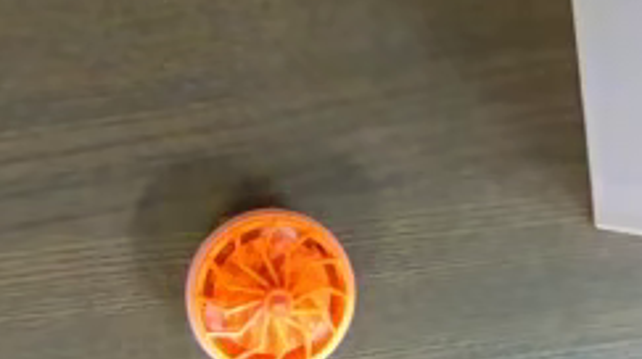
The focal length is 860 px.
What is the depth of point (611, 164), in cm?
28.6
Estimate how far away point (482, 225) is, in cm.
29.4
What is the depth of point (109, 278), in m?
0.280
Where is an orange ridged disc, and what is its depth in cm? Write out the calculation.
Location: (268, 294)
Edges: (188, 294), (355, 294)
Span in pixels = 355 − 188 = 167 px
Real span ≈ 5.1 cm
Distance from the camera = focal length × real span ÷ span in pixels = 860 × 5.1 ÷ 167 = 26.3 cm
